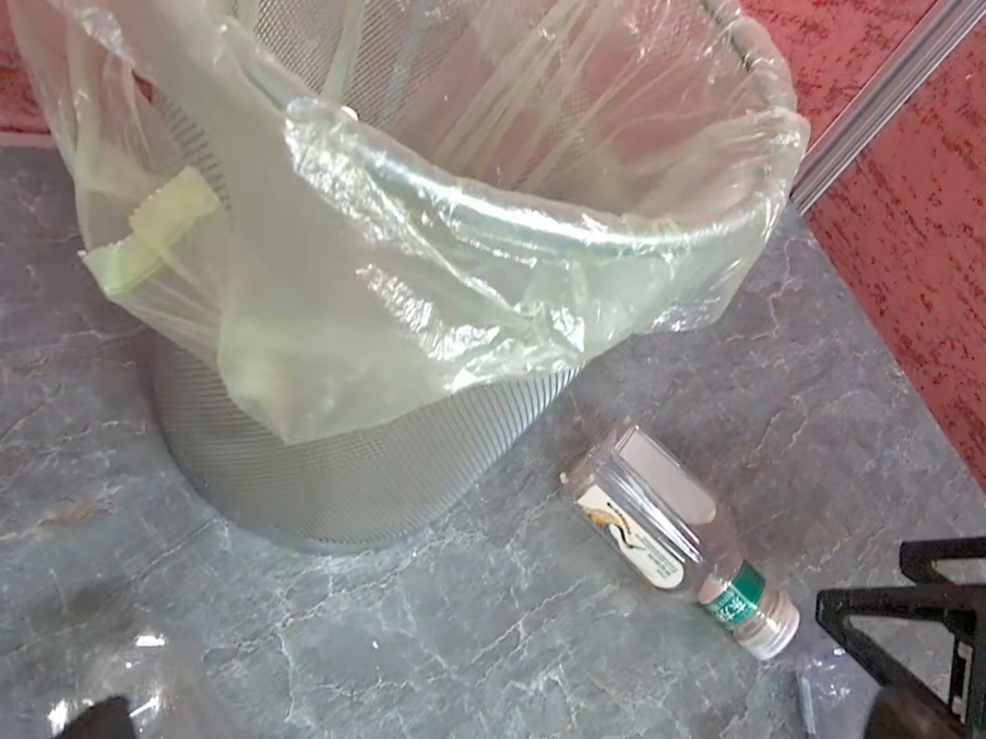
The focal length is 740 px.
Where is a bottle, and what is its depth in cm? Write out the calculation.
Pixel: (648, 504)
Opposite edges: (652, 583), (723, 512)
Span in pixels = √((723 − 652)² + (583 − 512)²) = 100 px
True span ≈ 6.3 cm
Distance from the camera = focal length × true span / span in pixels = 740 × 6.3 / 100 = 46.6 cm
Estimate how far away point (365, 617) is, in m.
0.408
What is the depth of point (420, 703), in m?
0.394
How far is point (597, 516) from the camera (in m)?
0.484
